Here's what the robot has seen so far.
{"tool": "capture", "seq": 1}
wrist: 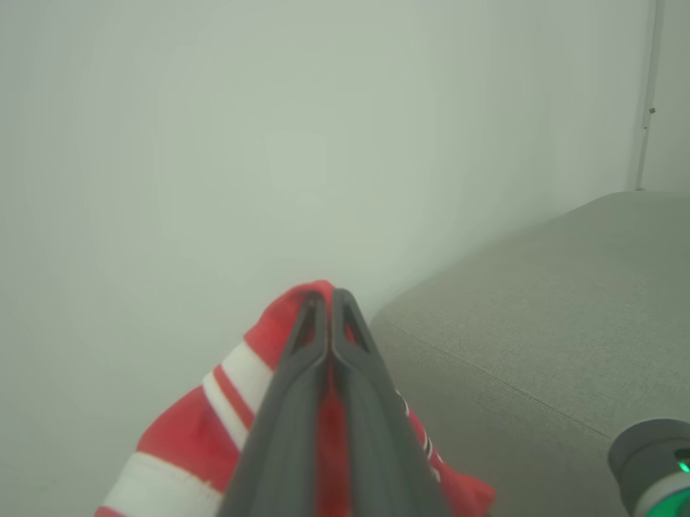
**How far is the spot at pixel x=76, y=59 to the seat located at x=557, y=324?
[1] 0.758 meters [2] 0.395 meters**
[1] 0.758 meters

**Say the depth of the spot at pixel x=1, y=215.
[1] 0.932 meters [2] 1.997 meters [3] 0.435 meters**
[3] 0.435 meters

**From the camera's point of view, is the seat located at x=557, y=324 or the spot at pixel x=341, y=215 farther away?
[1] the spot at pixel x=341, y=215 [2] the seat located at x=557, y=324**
[1] the spot at pixel x=341, y=215

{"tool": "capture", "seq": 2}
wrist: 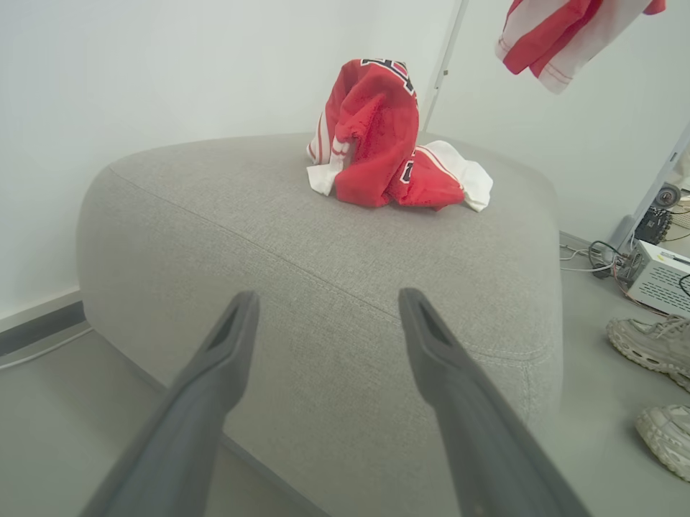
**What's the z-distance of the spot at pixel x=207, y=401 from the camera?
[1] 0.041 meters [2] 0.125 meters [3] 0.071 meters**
[3] 0.071 meters

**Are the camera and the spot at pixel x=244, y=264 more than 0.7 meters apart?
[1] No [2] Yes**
[1] No

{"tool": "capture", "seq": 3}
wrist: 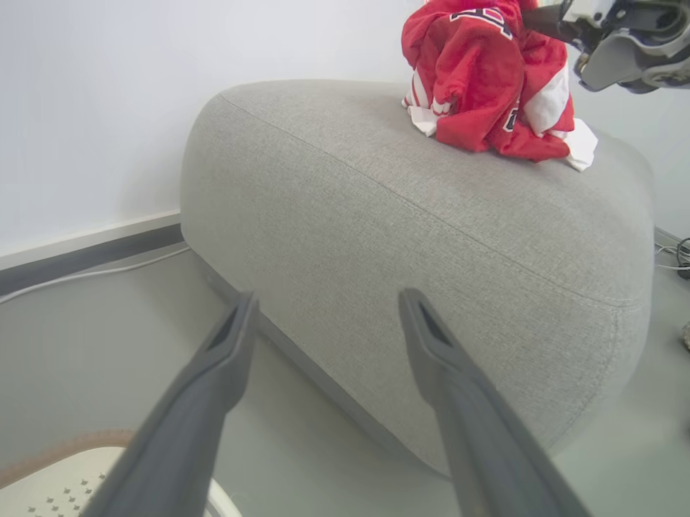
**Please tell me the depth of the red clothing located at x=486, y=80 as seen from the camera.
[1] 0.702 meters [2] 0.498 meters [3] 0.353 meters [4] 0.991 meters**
[3] 0.353 meters

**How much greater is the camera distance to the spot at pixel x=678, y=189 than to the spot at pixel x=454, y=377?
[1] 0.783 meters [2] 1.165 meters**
[2] 1.165 meters

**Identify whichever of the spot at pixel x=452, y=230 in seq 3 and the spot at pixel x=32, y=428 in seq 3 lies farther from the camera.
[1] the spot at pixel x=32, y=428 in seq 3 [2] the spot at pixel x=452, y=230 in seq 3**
[1] the spot at pixel x=32, y=428 in seq 3

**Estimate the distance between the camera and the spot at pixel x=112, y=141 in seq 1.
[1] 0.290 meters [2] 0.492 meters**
[2] 0.492 meters

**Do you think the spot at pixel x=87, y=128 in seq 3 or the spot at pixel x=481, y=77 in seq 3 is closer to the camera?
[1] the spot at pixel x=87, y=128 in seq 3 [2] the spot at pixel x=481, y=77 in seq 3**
[2] the spot at pixel x=481, y=77 in seq 3

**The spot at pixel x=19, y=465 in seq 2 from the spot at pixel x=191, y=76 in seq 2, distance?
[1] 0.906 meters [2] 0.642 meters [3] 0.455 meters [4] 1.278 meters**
[2] 0.642 meters

